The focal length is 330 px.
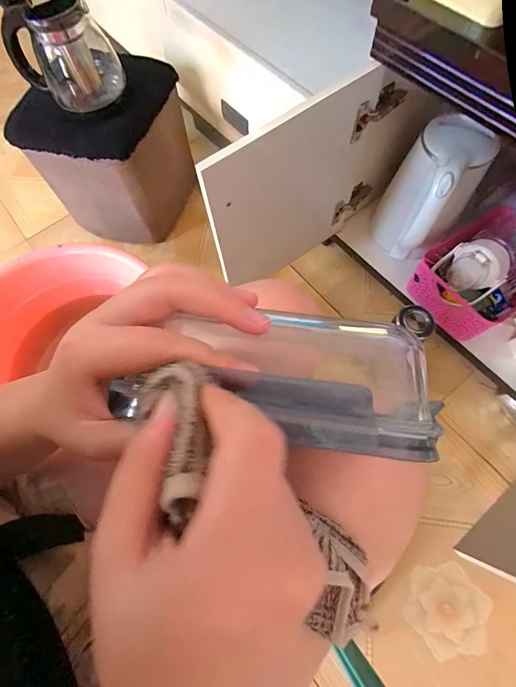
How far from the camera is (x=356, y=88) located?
44.5 cm

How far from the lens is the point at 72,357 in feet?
0.487

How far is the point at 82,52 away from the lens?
573 millimetres

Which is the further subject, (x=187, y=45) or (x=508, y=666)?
(x=187, y=45)

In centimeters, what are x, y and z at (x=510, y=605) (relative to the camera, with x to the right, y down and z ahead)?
(41.7, 43.5, 53.8)

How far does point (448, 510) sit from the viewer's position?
0.612m

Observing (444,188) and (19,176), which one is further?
(19,176)

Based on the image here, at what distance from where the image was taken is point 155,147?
0.652 metres

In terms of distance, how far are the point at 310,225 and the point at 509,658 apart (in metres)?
0.822

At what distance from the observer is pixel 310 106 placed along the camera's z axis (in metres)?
0.424

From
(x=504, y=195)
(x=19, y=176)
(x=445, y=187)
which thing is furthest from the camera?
(x=19, y=176)

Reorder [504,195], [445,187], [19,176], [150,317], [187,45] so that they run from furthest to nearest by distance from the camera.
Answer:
1. [19,176]
2. [187,45]
3. [504,195]
4. [445,187]
5. [150,317]

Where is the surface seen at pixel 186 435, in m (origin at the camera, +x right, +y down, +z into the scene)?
(-0.025, 0.032, 0.113)

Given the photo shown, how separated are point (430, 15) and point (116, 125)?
0.529 meters

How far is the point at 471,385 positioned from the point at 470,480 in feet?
0.620

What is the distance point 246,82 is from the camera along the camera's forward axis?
2.530 feet

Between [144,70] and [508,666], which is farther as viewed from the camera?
[144,70]

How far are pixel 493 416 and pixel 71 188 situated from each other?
998 millimetres

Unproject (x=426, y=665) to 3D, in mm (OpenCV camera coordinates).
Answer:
(277, 531, 531)

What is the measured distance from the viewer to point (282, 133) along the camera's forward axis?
0.434 metres

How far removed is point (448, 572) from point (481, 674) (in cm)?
13.9

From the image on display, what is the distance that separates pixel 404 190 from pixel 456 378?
1.300ft

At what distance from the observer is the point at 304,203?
617 millimetres
